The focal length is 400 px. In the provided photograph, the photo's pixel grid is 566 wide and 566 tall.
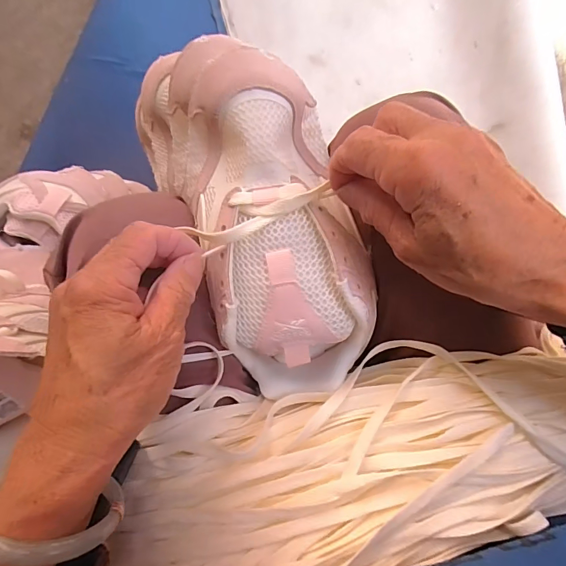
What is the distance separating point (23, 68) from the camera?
0.700 meters

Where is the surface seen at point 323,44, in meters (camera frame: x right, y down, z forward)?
(0.072, -0.426, 0.714)

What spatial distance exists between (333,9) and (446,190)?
0.715 m

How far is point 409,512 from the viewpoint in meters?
0.230

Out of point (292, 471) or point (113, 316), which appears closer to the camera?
point (113, 316)

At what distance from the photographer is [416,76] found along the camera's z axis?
0.705 m

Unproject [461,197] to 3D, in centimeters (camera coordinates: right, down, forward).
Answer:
(7.5, -3.6, 16.8)

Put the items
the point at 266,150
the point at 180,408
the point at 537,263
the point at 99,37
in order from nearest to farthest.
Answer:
the point at 537,263 < the point at 266,150 < the point at 180,408 < the point at 99,37

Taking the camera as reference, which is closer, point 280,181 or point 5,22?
point 280,181

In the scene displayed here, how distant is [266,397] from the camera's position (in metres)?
0.278

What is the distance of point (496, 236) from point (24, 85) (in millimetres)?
826

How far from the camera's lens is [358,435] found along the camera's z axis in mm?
252

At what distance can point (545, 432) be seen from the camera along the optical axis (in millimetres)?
225

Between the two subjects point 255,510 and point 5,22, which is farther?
point 5,22

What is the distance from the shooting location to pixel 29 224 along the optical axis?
378 mm

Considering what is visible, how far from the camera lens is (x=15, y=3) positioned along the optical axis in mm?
708

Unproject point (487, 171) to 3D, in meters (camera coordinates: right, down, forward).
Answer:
(0.088, -0.048, 0.172)

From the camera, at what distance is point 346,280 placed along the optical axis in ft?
0.763

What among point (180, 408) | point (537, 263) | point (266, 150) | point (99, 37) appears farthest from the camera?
point (99, 37)

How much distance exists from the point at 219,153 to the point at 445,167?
0.473ft

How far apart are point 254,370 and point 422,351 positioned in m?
0.118

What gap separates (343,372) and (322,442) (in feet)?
0.160

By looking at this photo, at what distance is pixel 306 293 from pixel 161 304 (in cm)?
8.4
